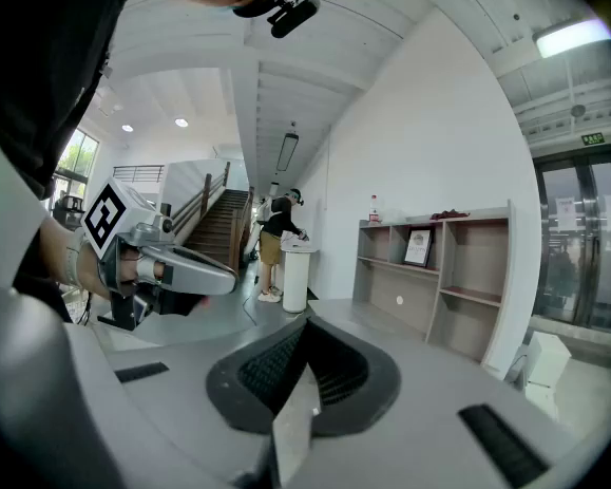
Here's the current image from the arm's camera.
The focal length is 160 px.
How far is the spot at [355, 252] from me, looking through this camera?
Estimated at 4.5 feet.
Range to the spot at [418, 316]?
It's about 2.3 feet away.
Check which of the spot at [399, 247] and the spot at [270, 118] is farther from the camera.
It's the spot at [270, 118].
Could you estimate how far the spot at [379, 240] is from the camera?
It's about 3.5 feet away.
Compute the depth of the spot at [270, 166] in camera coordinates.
The camera is 11.8 feet from the spot at [270, 166].
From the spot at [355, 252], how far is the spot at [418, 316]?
Best guess: 2.5 feet.
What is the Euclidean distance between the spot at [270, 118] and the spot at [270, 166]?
roughly 5.3 feet
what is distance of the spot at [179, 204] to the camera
It's 10.4 feet away.
